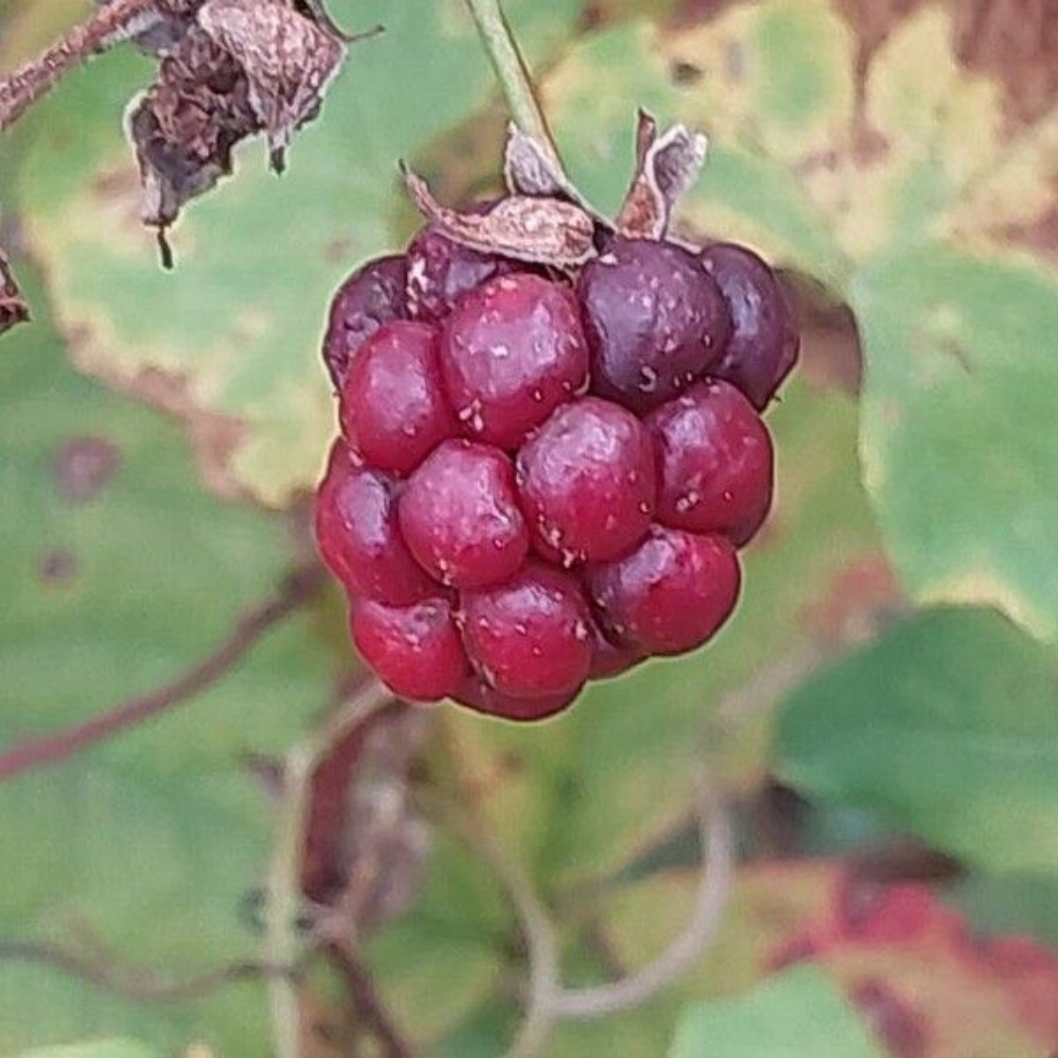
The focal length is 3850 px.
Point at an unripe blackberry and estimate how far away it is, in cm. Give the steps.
Location: (549, 436)
Endpoints: (454, 700), (655, 129)
Apparent span = sqrt((655 - 454)**2 + (700 - 129)**2) = 605 px
Real span ~ 2.1 cm
Distance from the camera = focal length * real span / apparent span = 3850 * 2.1 / 605 = 13.4 cm
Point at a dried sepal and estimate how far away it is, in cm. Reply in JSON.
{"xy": [189, 126], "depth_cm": 13.5}
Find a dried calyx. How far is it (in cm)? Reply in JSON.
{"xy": [561, 207], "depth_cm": 13.0}
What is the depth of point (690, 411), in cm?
13.1
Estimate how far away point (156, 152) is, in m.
0.137
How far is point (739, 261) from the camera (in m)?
0.134
